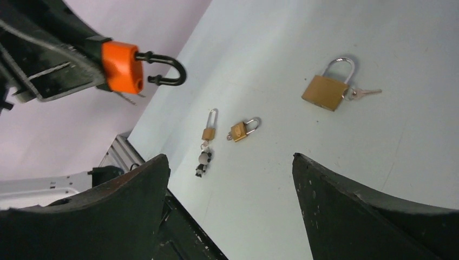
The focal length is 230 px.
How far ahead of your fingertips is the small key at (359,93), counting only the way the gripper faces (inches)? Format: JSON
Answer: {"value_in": 8.4}
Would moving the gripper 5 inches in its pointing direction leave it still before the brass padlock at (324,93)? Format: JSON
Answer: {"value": true}
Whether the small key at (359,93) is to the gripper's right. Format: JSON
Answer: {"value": true}
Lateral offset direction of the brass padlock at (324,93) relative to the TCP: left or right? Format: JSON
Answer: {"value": "right"}
